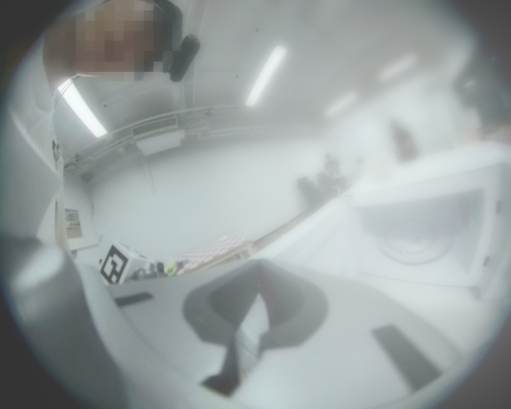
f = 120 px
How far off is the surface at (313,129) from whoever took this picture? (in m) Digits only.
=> 4.04
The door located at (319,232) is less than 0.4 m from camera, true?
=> Yes
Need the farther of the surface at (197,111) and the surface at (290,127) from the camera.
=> surface at (290,127)
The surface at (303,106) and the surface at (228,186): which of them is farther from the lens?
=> surface at (303,106)
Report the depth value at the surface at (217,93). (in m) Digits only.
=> 2.23
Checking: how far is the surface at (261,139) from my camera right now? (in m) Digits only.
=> 3.47
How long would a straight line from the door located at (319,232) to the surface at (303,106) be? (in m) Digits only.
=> 5.53
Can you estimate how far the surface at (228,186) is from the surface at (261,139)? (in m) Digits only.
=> 1.85
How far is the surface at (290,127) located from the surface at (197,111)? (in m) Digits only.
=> 2.70
